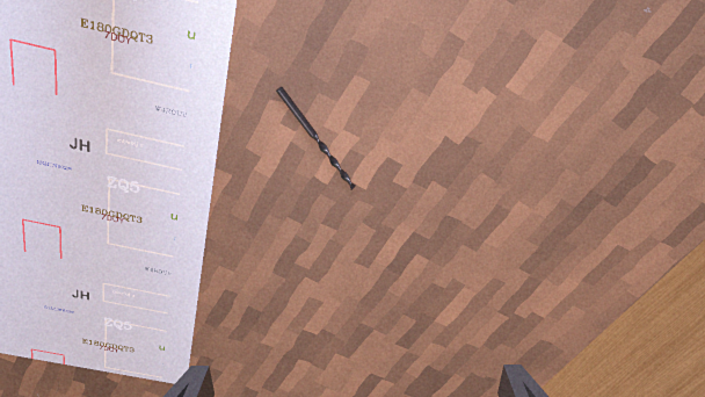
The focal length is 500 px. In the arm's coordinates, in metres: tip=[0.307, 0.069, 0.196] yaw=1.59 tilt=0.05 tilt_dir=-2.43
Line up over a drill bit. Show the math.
Drill bit: at (312, 134)
Spot straight below the gripper: (368, 114)
Offset right in the image ≈ -0.027 m
Offset up in the image ≈ -0.009 m
Image right, in the arm's axes = (cos(yaw), sin(yaw)) = (cos(1.59), sin(1.59)) = (-0.019, 1.000)
Image up, in the arm's axes = (-sin(yaw), cos(yaw)) = (-1.000, -0.019)
Move = offset right * image right + offset up * image up = -0.027 * (-0.019, 1.000) + (-0.009) * (-1.000, -0.019) = (0.010, -0.027) m
Target = tip + move = (0.307, 0.069) + (0.010, -0.027) = (0.317, 0.042) m
Length of the move = sqrt(0.010^2 + (-0.027)^2) = 0.029 m
Lined up to begin with (within 0.02 m)? 0.029 >= 0.02, so no
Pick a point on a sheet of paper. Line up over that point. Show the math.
Sheet of paper: at (109, 112)
Spot straight below the gripper: (368, 114)
Offset right in the image ≈ -0.127 m
Offset up in the image ≈ -0.002 m
Image right, in the arm's axes = (cos(yaw), sin(yaw)) = (cos(1.59), sin(1.59)) = (-0.019, 1.000)
Image up, in the arm's axes = (-sin(yaw), cos(yaw)) = (-1.000, -0.019)
Move = offset right * image right + offset up * image up = -0.127 * (-0.019, 1.000) + (-0.002) * (-1.000, -0.019) = (0.004, -0.127) m
Target = tip + move = (0.307, 0.069) + (0.004, -0.127) = (0.311, -0.058) m
Length of the move = sqrt(0.004^2 + (-0.127)^2) = 0.127 m
Lined up to begin with (within 0.02 m)? 0.127 >= 0.02, so no
